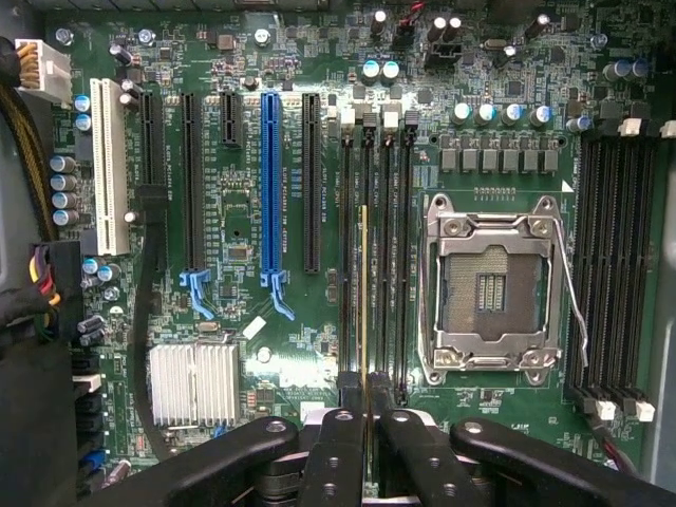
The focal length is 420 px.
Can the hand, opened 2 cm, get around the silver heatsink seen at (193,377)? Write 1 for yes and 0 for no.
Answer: 0
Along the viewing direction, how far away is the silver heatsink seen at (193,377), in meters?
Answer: It's 0.220 m away.
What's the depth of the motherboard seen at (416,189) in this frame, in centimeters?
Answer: Looks like 21.7 cm.
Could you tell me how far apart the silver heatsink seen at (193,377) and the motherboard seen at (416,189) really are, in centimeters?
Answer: roughly 15.4 cm
